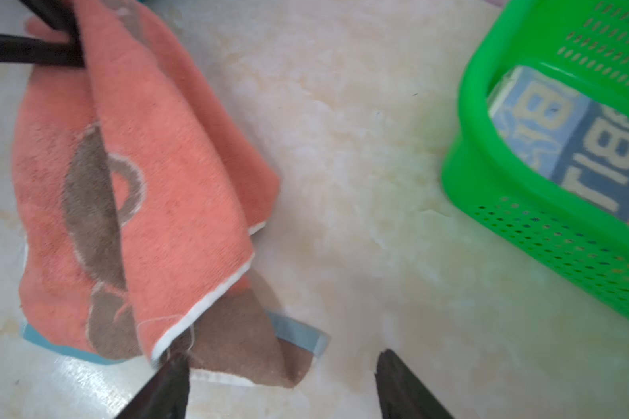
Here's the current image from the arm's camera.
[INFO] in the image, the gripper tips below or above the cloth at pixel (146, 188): below
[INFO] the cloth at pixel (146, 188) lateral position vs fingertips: left 73 mm
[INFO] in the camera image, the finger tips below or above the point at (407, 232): below
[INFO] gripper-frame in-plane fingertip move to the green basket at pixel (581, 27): right 288 mm, up 121 mm
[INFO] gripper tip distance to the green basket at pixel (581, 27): 391 mm
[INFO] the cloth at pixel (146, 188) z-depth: 149 mm
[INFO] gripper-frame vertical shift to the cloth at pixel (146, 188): up 32 mm
